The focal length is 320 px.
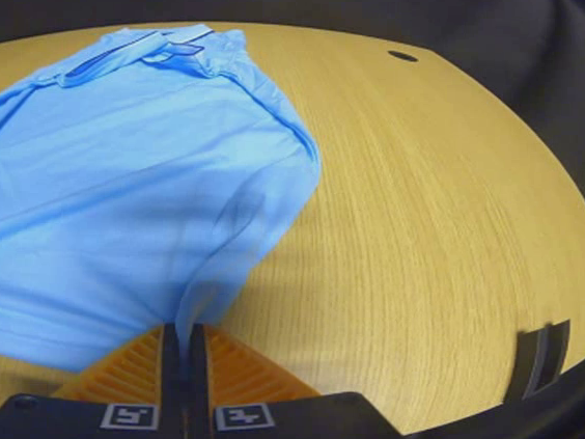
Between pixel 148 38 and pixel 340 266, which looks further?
pixel 148 38

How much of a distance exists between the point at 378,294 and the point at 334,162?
12.4 cm

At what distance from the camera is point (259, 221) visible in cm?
19.7

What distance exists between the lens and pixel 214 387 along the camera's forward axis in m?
0.09

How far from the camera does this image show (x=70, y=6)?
389 mm

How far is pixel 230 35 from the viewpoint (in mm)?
432

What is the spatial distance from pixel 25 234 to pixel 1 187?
6.9 centimetres

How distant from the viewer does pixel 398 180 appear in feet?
0.84

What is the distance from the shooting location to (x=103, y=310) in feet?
0.46

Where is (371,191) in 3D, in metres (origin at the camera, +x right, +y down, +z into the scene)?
(0.064, -0.024, 0.238)

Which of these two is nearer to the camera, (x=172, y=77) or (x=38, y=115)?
(x=38, y=115)

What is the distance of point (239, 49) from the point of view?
0.40 metres

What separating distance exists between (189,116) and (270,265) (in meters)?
0.17

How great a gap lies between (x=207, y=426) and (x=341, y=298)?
12.4 cm

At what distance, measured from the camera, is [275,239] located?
7.61 inches

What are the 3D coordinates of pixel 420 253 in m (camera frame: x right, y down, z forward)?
(0.097, 0.027, 0.209)

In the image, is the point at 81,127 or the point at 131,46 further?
the point at 131,46

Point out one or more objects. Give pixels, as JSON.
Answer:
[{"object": "wooden table", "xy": [449, 235]}]
